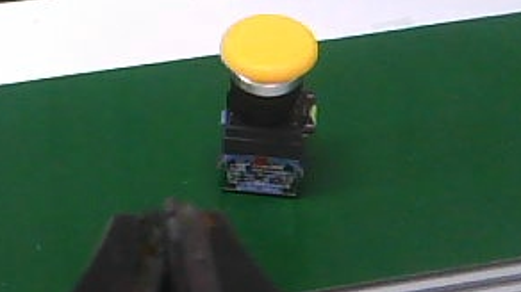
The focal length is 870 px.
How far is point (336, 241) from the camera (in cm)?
35.7
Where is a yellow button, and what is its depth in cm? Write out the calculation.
Position in the image: (268, 48)
Edge pixels: (222, 48), (316, 48)
Apparent size = 316 - 222 = 94 px
Real size ≈ 3.6 cm
Depth = focal length * real size / apparent size = 870 * 3.6 / 94 = 33.3 cm
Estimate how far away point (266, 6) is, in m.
0.593
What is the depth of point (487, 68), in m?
0.434
